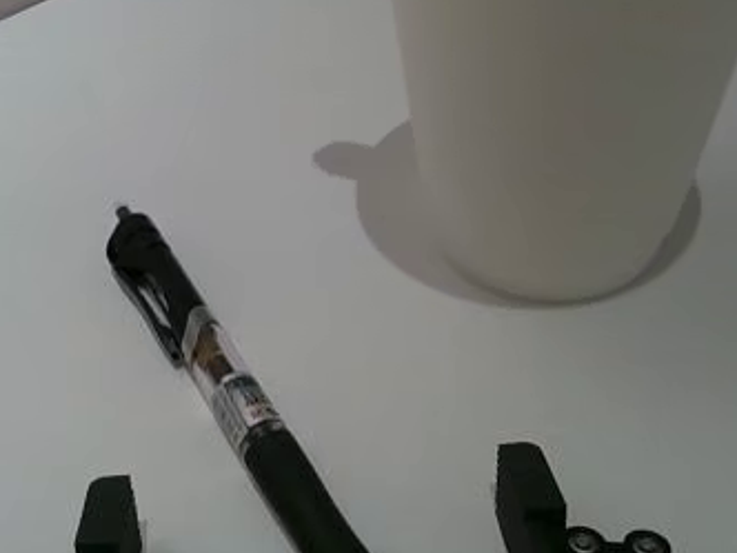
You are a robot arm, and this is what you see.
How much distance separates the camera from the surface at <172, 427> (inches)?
9.0 inches.
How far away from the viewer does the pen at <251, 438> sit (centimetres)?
21.2 centimetres.
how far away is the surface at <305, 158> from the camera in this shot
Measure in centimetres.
29.6 centimetres.
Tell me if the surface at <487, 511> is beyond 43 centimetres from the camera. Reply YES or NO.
NO.
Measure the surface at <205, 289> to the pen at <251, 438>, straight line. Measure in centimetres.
6.1 centimetres.
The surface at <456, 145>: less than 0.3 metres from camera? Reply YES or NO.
YES.
